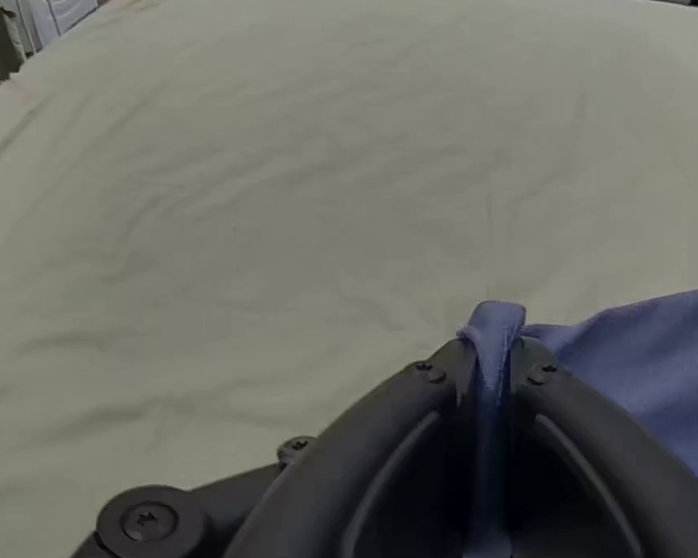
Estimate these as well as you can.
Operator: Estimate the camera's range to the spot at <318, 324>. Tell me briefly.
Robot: Depth: 13.0 inches.
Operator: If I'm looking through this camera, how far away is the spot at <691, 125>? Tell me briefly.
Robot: I'd say 16.2 inches.
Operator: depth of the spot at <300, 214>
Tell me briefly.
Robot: 15.7 inches from the camera.
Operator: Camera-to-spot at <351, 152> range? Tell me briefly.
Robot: Depth: 17.5 inches.
